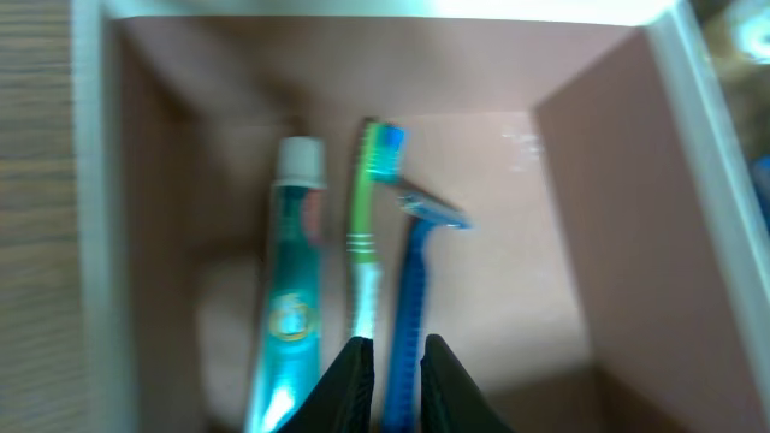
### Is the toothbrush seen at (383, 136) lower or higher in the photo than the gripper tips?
Higher

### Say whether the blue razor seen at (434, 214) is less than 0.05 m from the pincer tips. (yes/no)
No

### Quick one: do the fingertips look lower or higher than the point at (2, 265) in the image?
Lower

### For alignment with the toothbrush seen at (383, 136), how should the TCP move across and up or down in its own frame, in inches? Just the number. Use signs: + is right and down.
-0.1, -0.9

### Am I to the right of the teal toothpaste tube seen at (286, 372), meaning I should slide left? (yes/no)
Yes

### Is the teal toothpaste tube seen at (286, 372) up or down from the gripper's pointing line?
down

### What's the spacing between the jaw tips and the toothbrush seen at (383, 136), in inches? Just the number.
4.8

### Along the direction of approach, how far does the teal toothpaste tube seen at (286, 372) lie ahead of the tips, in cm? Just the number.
4.0

